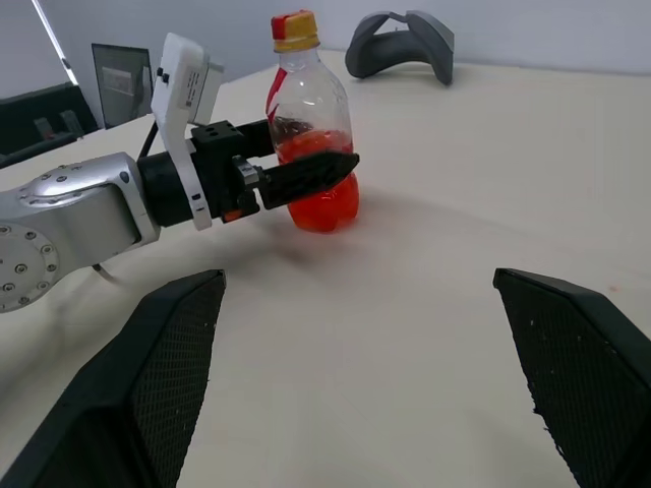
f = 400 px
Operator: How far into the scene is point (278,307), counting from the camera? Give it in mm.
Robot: 271 mm.
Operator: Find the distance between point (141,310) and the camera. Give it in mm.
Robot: 74 mm.
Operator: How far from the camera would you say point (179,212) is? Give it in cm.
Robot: 27.2 cm.
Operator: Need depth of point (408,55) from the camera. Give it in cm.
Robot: 60.5 cm.
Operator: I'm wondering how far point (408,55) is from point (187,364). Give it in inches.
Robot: 24.8 in.
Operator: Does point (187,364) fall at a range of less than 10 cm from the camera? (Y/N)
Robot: Y.
